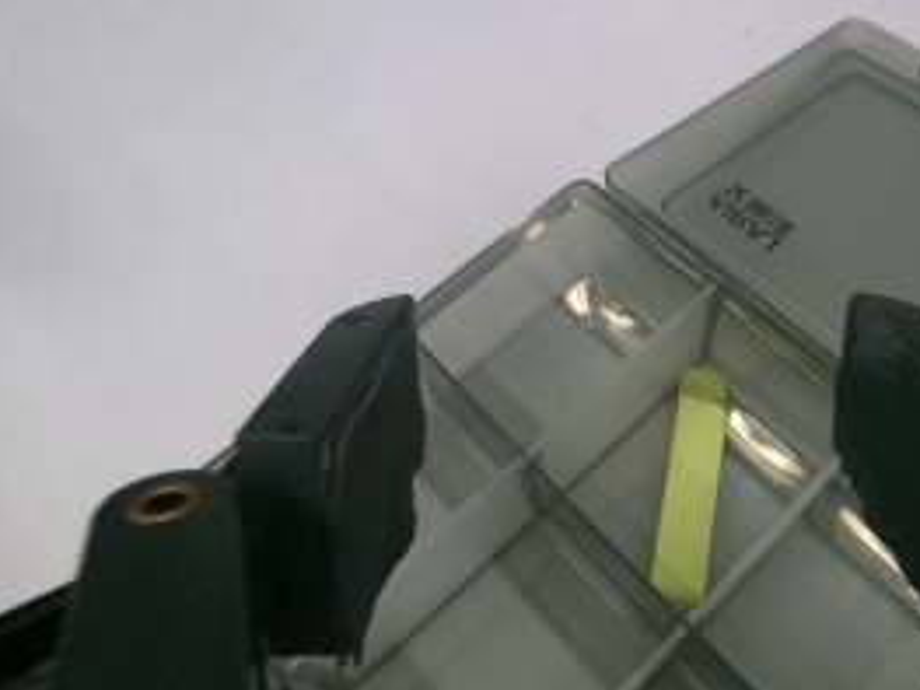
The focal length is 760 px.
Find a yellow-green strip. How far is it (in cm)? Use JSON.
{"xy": [694, 488], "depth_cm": 19.7}
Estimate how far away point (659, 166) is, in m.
0.231
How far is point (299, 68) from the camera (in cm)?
30.2
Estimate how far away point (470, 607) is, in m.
0.190
